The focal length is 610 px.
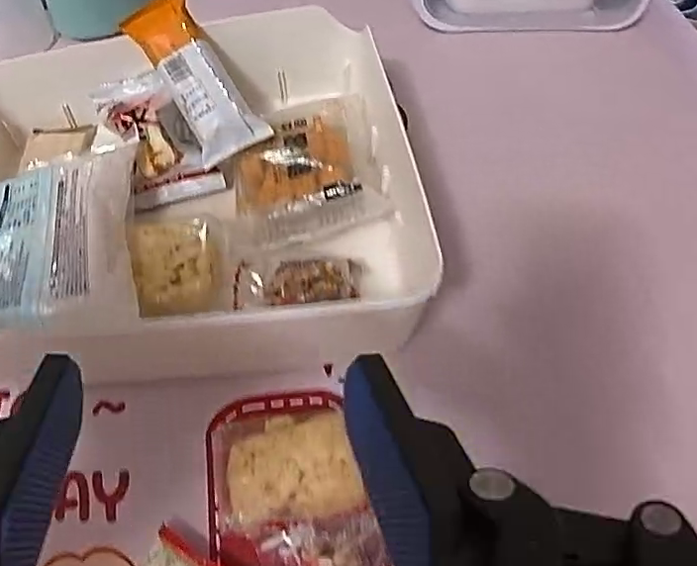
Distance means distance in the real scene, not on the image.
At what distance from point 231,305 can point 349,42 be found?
0.216 m

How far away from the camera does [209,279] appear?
355 millimetres

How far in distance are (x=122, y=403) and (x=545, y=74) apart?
1.416 feet

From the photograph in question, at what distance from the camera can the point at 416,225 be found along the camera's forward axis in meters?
0.335

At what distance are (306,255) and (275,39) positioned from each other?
169 mm

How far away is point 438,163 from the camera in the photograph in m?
0.445

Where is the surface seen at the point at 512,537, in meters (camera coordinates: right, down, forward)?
(0.024, 0.035, 0.076)

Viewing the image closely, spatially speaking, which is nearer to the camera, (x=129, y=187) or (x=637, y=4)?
(x=129, y=187)

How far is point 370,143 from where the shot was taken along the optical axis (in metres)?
0.406

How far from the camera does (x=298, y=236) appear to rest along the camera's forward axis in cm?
38.4

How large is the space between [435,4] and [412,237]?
0.878 feet

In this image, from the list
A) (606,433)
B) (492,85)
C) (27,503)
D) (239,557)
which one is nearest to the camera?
(27,503)

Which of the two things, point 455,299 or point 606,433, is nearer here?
point 606,433

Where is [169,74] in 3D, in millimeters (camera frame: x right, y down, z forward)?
(-120, -143, 383)

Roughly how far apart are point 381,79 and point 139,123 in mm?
171

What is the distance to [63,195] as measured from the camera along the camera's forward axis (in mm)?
357

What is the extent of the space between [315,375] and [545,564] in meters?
0.294

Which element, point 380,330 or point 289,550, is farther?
point 380,330

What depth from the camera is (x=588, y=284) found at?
0.392m

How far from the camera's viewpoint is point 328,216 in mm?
378

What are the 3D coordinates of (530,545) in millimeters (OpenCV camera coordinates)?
(26, 36, 75)

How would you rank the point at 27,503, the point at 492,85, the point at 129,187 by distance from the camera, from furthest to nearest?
the point at 492,85, the point at 129,187, the point at 27,503

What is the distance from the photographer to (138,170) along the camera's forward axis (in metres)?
0.393
